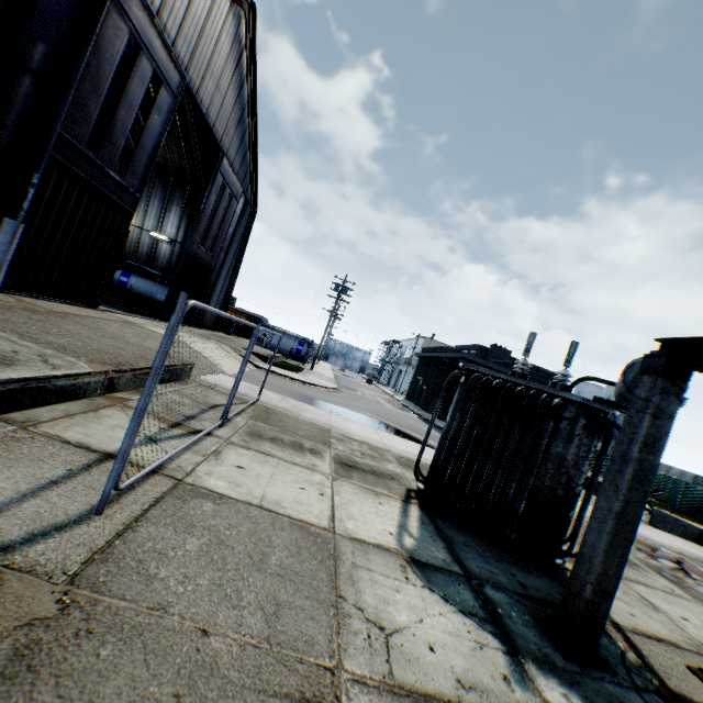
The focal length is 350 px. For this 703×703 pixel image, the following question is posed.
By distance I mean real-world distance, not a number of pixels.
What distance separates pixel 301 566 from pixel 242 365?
164 inches

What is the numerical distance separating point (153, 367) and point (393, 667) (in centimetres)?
325

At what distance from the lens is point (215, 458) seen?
549cm

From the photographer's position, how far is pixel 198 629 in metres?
2.48

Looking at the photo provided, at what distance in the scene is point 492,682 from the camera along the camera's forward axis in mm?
3002

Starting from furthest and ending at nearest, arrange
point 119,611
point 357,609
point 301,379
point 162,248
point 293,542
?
point 162,248 → point 301,379 → point 293,542 → point 357,609 → point 119,611

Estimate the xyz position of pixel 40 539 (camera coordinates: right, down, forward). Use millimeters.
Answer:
(-2440, 1476, 2754)

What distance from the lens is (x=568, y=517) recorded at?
20.1 ft

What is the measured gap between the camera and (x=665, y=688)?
3.83 metres

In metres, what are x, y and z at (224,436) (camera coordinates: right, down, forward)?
(-2.39, 1.60, 6.62)

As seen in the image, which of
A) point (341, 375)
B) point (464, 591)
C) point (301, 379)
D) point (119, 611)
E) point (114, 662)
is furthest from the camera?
point (341, 375)

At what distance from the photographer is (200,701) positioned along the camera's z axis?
6.70 ft

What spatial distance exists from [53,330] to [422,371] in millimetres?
38014

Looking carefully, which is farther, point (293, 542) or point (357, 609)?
point (293, 542)

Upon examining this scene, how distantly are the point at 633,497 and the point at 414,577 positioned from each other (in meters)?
2.62

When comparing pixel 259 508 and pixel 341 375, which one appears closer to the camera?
pixel 259 508

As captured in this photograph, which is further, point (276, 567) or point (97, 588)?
point (276, 567)

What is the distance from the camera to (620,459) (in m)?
4.06

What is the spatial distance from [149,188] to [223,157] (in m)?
12.3

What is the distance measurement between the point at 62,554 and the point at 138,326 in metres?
13.3

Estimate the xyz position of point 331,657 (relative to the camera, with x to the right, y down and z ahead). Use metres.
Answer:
(-0.15, 2.32, 2.66)

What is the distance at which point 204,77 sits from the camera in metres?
16.5

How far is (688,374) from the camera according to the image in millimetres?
3941
